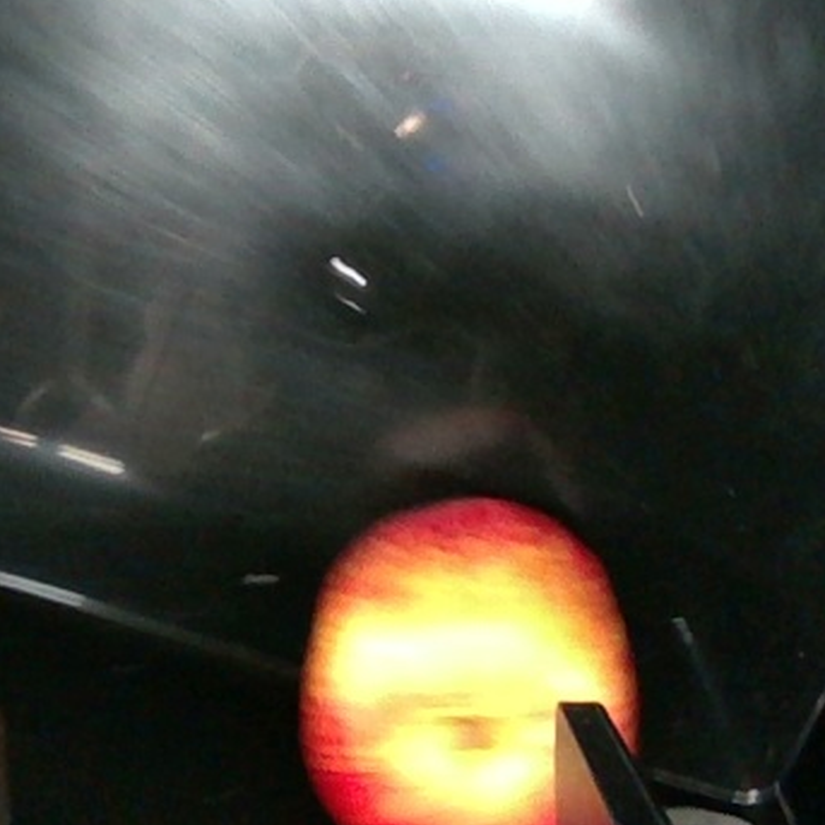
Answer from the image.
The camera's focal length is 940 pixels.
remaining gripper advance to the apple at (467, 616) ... 3.2 centimetres
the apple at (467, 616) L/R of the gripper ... right
